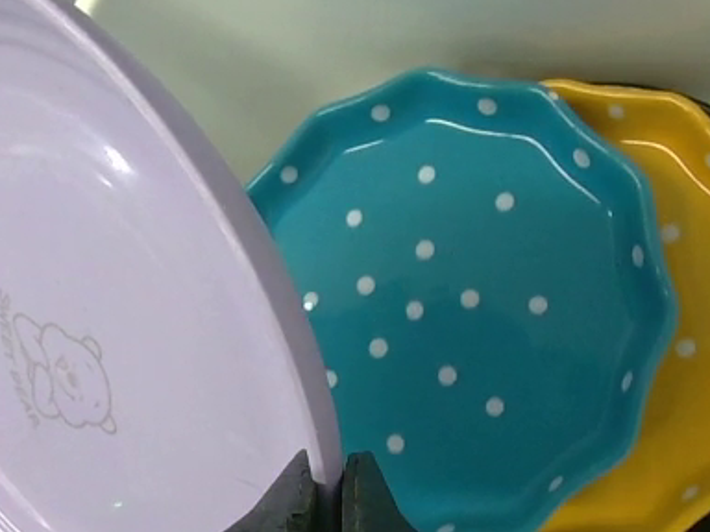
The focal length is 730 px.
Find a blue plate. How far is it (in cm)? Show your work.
Location: (466, 237)
Endpoints: (406, 74), (564, 499)
Size in pixels = √((564 - 406)² + (499 - 74)²) = 453 px
Actual size ≈ 18.3 cm
Distance = focal length · actual size / size in pixels = 730 · 18.3 / 453 = 29.5 cm
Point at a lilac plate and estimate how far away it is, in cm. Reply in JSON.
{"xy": [32, 305], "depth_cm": 18.1}
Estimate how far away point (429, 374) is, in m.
0.303
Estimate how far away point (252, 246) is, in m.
0.112
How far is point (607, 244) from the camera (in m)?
0.275
